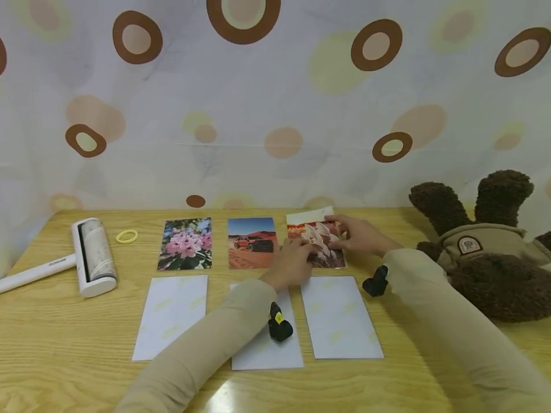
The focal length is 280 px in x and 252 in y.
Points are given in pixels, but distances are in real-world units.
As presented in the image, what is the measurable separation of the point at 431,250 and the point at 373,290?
16.7 cm

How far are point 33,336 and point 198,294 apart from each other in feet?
0.828

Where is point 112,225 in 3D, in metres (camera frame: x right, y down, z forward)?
(-0.365, 0.047, 0.599)

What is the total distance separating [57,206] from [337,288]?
62.6cm

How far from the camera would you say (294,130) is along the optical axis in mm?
537

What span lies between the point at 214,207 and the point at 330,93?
0.358m

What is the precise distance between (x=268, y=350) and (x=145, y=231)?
0.365m

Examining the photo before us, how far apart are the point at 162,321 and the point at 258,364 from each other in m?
0.165

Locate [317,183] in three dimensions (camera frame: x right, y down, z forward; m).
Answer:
(0.090, -0.056, 0.638)

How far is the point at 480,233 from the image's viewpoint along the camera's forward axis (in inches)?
20.99

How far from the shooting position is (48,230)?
0.565m

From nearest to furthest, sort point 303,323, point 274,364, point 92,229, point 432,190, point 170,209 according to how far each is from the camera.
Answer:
point 274,364 < point 303,323 < point 92,229 < point 432,190 < point 170,209

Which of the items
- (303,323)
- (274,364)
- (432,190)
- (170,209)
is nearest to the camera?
(274,364)

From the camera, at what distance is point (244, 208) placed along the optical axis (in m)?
0.680

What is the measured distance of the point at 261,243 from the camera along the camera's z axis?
0.593m

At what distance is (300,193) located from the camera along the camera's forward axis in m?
0.656

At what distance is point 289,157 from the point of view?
1.906 ft

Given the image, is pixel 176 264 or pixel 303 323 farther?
pixel 176 264

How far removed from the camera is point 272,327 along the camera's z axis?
417mm

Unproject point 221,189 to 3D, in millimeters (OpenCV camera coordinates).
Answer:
(-122, -42, 625)

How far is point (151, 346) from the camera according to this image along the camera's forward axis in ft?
1.311

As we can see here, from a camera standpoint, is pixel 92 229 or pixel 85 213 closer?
pixel 92 229

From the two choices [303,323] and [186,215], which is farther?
[186,215]
